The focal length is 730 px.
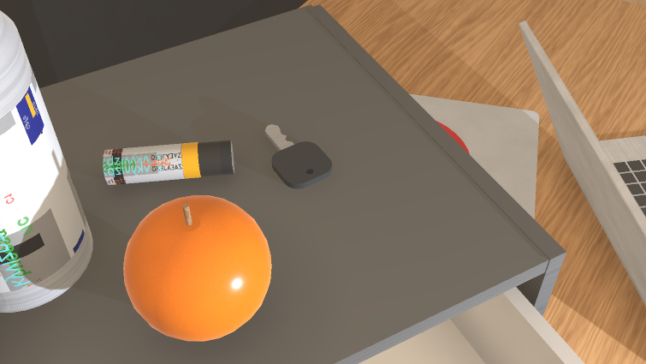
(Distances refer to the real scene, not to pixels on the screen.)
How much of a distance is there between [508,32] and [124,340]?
3.127 ft

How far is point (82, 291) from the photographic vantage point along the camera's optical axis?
331mm

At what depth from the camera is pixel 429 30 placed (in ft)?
3.760

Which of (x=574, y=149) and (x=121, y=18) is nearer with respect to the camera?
(x=574, y=149)

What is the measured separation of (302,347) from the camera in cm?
31.1

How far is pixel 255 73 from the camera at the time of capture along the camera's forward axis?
1.455 ft

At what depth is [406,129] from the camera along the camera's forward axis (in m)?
0.407

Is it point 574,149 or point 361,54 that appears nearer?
point 361,54

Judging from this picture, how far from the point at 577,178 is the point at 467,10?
1.296ft

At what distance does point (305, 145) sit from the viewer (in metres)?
0.393

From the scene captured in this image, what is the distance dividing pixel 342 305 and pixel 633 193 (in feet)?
2.181

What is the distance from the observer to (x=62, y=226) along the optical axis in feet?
1.027

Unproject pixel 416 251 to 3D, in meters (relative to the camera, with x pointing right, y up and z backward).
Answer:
(0.044, -0.033, -0.347)

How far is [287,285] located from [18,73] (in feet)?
0.478

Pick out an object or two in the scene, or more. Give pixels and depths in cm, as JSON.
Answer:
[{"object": "battery", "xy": [168, 162], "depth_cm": 36.8}, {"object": "key", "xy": [298, 160], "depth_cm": 38.5}]

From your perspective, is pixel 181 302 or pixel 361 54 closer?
pixel 181 302

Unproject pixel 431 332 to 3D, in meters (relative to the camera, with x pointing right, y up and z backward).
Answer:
(0.062, -0.086, -0.421)

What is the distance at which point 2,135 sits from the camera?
10.44 inches
